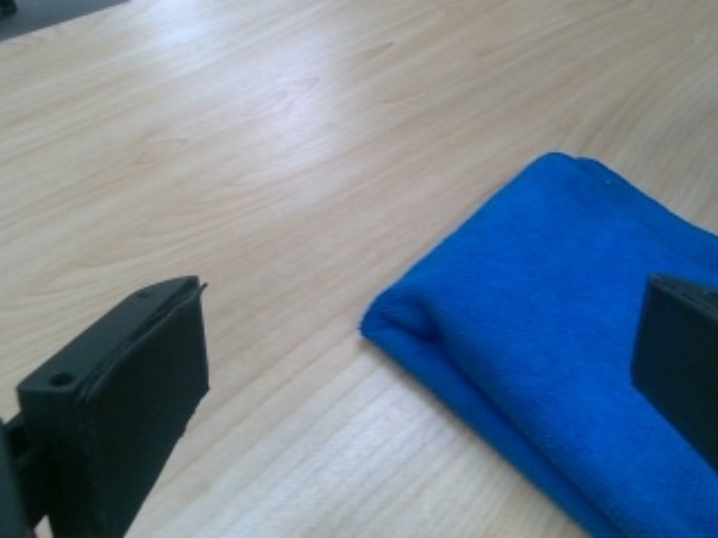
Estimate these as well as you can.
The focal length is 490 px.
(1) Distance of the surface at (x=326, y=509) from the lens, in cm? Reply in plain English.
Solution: From the lens, the surface at (x=326, y=509) is about 16.9 centimetres away.
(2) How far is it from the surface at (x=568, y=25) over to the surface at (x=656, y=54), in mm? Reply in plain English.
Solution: Straight-line distance, the surface at (x=568, y=25) to the surface at (x=656, y=54): 69 millimetres.
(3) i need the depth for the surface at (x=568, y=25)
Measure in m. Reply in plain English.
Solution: The z-distance from the camera to the surface at (x=568, y=25) is 0.379 metres.
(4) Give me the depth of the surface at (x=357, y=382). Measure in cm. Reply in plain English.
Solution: The surface at (x=357, y=382) has a depth from the camera of 19.8 centimetres.
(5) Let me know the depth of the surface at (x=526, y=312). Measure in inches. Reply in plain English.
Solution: The surface at (x=526, y=312) is at a depth of 7.3 inches.
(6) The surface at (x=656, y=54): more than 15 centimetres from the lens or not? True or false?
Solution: True
